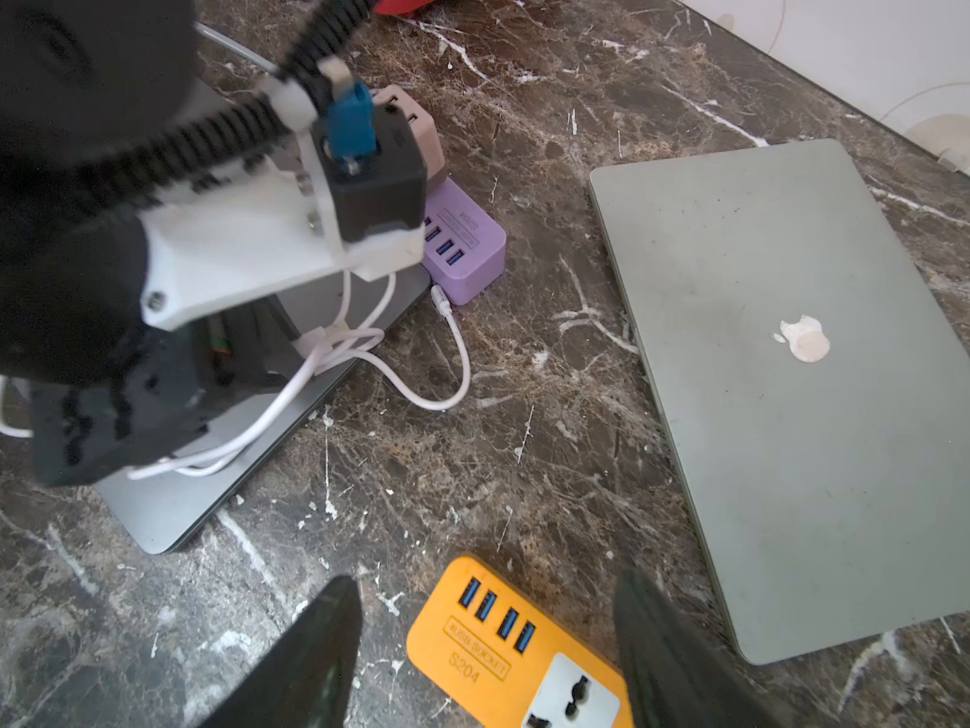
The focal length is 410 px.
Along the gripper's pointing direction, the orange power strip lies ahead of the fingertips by 48 millimetres.
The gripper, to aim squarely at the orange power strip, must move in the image down.
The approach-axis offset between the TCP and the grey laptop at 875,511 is 111 millimetres.
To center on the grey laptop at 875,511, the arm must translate right.
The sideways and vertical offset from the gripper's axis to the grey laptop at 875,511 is 219 millimetres right and 87 millimetres down.
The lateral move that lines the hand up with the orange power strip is 5 millimetres right.
